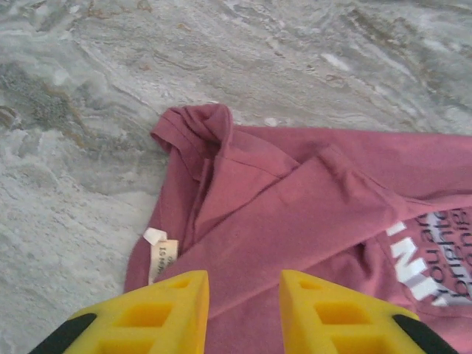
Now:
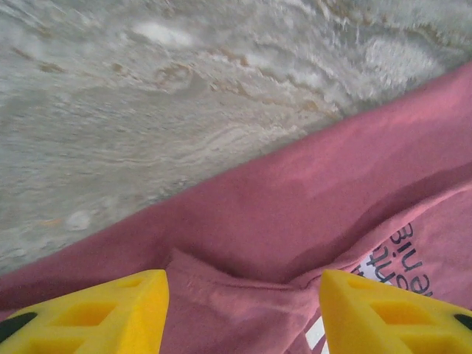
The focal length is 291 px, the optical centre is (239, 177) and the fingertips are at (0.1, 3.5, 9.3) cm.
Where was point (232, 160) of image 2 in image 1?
[358, 130]
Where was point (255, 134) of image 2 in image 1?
[373, 123]
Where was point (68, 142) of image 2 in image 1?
[277, 86]
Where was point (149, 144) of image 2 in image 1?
[316, 104]
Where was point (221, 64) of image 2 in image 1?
[361, 84]
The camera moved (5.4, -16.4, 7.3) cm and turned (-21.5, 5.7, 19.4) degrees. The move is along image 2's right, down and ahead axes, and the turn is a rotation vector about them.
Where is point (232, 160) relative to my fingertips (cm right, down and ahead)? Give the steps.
Match in image 1: (358, 130)
Lens distortion: small
With the camera's turn undone = (358, 130) rotated by (21.5, -5.7, -19.4) degrees = (298, -29)
Shift in y = -29 − 160 = -189 px
Pixels from centre = -29 − 177 = -206 px
Depth = (focal length × move down − pixels from centre × move ahead) ÷ shift = (291 × (-16.4) − (-206) × 7.3) ÷ (-189) = (-4772.4 − (-1503.8)) ÷ (-189) = -3268.6 ÷ (-189) = 17.3 cm
Right of the camera = (x − centre x) × depth ÷ focal length = (232 − 239) × 17.3 ÷ 291 = -0.4 cm
Down from the camera = (y − centre y) × depth ÷ focal length = (160 − 177) × 17.3 ÷ 291 = -1.0 cm
From the fingertips = (right, down, depth) − fingertips = (-0.4, -1.0, 17.3) − (0.1, 3.5, 9.3) = (-0.5, -4.5, 8.0) cm
Is that point where the fingertips would close? no
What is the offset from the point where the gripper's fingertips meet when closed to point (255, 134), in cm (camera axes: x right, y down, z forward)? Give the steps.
Match in image 1: (373, 123)
Lens distortion: small
With the camera's turn undone = (373, 123) rotated by (21.5, -5.7, -19.4) degrees = (312, -44)
Shift in y = -44 − 134 = -178 px
Pixels from centre = -44 − 177 = -221 px
Depth = (focal length × move down − pixels from centre × move ahead) ÷ shift = (291 × (-16.4) − (-221) × 7.3) ÷ (-178) = (-4772.4 − (-1613.3)) ÷ (-178) = -3159.1 ÷ (-178) = 17.7 cm
Right of the camera = (x − centre x) × depth ÷ focal length = (255 − 239) × 17.7 ÷ 291 = 1.0 cm
Down from the camera = (y − centre y) × depth ÷ focal length = (134 − 177) × 17.7 ÷ 291 = -2.6 cm
From the fingertips = (right, down, depth) − fingertips = (1.0, -2.6, 17.7) − (0.1, 3.5, 9.3) = (0.9, -6.1, 8.4) cm
Is that point where the fingertips would close? no
